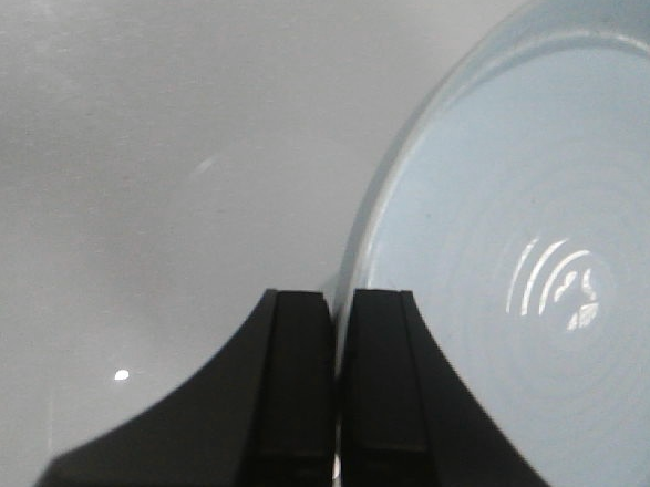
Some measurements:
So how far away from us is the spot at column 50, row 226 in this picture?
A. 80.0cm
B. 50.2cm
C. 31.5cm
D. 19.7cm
D
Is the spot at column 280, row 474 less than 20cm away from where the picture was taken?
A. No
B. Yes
B
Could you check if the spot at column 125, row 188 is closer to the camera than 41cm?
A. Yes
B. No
A
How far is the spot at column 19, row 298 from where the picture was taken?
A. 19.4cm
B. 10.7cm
A
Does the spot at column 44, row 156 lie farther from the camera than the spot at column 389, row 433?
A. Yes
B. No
A
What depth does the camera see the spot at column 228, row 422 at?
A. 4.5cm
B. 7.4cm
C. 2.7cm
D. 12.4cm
B
